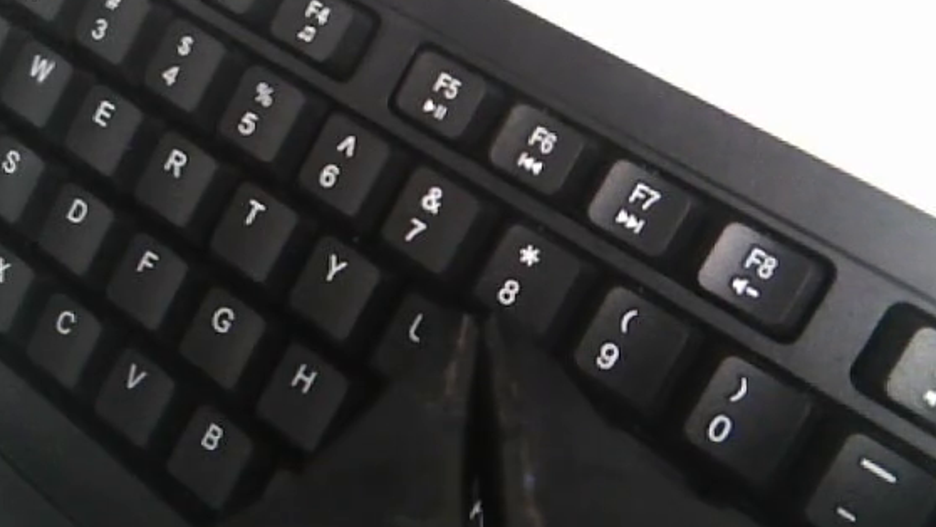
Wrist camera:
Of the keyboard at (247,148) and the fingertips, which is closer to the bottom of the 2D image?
the fingertips
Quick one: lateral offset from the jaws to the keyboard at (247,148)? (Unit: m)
left: 0.042 m
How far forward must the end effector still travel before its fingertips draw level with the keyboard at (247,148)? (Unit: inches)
1.7 in
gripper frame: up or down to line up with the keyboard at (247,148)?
up
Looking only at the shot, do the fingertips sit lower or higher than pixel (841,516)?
higher
